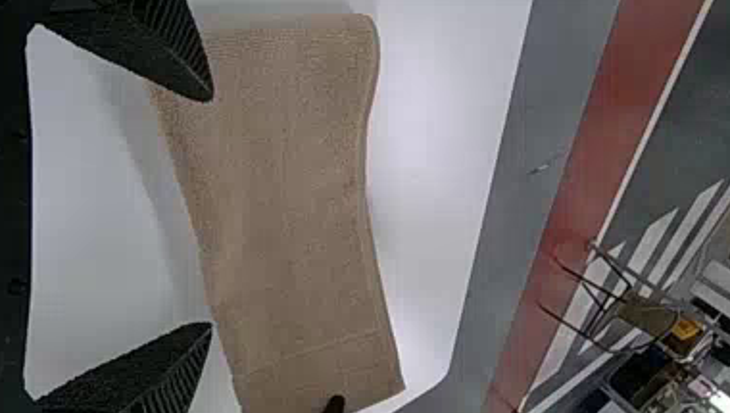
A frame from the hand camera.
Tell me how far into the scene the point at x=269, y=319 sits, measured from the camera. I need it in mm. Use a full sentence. The camera sees the point at x=269, y=319 at a depth of 421 millimetres.
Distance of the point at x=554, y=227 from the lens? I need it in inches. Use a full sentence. The distance from the camera to the point at x=554, y=227 is 108.1 inches.
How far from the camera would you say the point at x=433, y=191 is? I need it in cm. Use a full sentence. The distance between the lens and the point at x=433, y=191 is 51.2 centimetres.
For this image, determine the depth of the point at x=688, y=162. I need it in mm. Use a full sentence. From the lens, the point at x=688, y=162 is about 3600 millimetres away.
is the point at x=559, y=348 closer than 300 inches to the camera yes
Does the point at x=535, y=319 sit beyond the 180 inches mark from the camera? no
